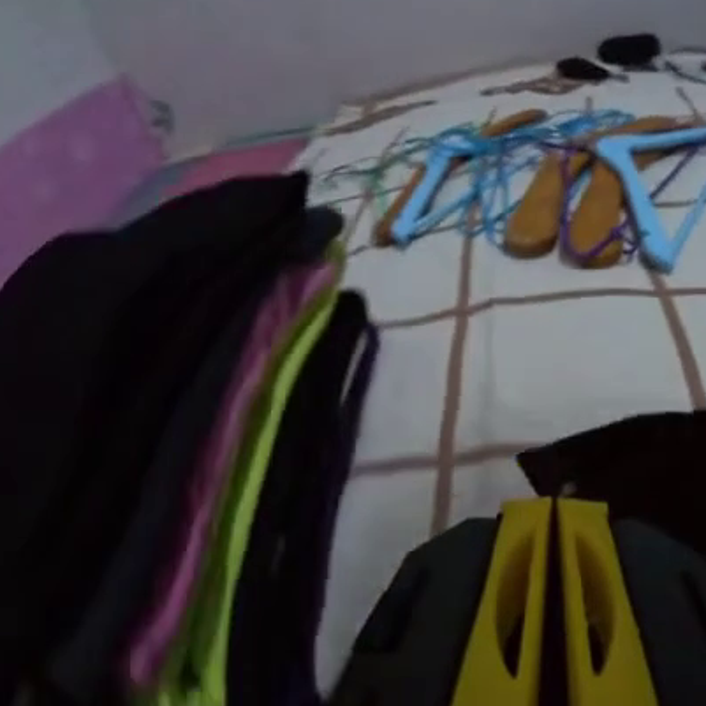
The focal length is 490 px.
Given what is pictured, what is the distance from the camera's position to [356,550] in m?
0.423

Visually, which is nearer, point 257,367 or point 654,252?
point 257,367

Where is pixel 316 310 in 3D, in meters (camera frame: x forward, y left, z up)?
(0.453, 0.033, 0.037)

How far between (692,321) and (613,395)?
135 millimetres

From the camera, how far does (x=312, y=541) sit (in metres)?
0.389

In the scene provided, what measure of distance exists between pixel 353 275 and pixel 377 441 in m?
0.340

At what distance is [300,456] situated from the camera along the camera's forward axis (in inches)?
15.01

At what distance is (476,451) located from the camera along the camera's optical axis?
43.7 cm

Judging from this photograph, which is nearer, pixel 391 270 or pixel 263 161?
pixel 391 270

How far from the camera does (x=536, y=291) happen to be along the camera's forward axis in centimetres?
56.9

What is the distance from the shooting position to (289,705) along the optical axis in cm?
29.2

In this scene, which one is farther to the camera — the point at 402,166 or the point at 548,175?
the point at 402,166

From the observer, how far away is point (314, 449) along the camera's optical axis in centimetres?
40.2

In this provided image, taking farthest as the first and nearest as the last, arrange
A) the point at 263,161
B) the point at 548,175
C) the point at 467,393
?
the point at 263,161
the point at 548,175
the point at 467,393

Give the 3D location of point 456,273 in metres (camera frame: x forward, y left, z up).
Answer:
(0.662, -0.131, 0.107)

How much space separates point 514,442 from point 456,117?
0.998m

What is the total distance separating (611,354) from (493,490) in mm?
187

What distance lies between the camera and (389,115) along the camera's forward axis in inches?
53.50

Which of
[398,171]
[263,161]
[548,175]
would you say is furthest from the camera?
[263,161]

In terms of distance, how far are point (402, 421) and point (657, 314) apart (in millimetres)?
293

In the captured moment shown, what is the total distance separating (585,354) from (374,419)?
22.8 centimetres

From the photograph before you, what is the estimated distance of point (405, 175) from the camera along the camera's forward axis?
38.60 inches

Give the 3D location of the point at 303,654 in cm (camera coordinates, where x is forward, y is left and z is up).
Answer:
(34.1, 5.1, -22.1)
